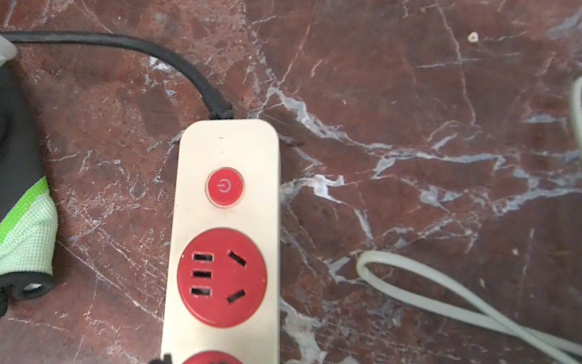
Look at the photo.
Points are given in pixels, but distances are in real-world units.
est. distance the point at (212, 217) to the point at (401, 155) - 0.097 m
camera range to the point at (401, 155) - 0.199 m
depth of the point at (155, 220) - 0.185 m
distance from camera to the point at (369, 288) - 0.182 m
lens-to-point at (212, 217) distance - 0.158 m
distance the point at (379, 321) to the point at (155, 220) - 0.113 m
